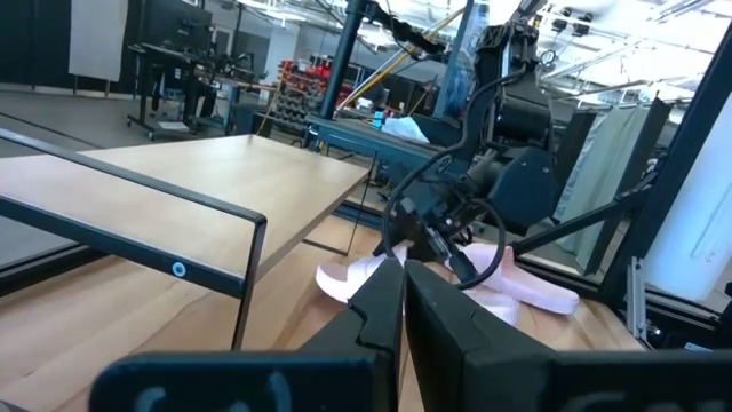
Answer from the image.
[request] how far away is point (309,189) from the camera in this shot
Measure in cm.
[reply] Approx. 45.2 centimetres.
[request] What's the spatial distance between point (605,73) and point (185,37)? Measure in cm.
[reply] Approx. 393.1 centimetres.
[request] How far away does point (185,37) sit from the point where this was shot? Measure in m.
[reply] Approx. 3.387 metres.
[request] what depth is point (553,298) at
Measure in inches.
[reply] Approx. 20.3 inches.
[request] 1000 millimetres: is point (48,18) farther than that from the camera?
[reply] Yes.
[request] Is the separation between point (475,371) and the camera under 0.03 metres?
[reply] No.
